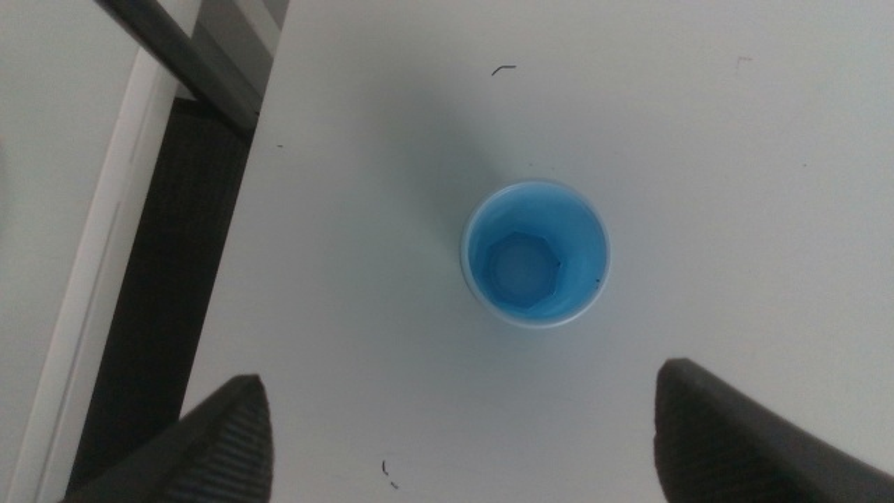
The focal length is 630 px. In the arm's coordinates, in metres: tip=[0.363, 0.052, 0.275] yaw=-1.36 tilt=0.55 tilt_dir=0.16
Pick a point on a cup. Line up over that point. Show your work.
Cup: at (538, 252)
Where the gripper would land: (447, 386)
Offset right in the image ≈ 0.058 m
Offset up in the image ≈ 0.078 m
Image right, in the arm's axes = (cos(yaw), sin(yaw)) = (cos(-1.36), sin(-1.36)) = (0.209, -0.978)
Image up, in the arm's axes = (-sin(yaw), cos(yaw)) = (0.978, 0.209)
Move = offset right × image right + offset up × image up = 0.058 × (0.209, -0.978) + 0.078 × (0.978, 0.209) = (0.088, -0.040) m
New position = tip + move = (0.363, 0.052) + (0.088, -0.040) = (0.451, 0.012) m
Distance to move = √(0.088² + (-0.040)²) = 0.097 m
Lined up before the move (within 0.02 m)? 0.097 ≥ 0.02, so no
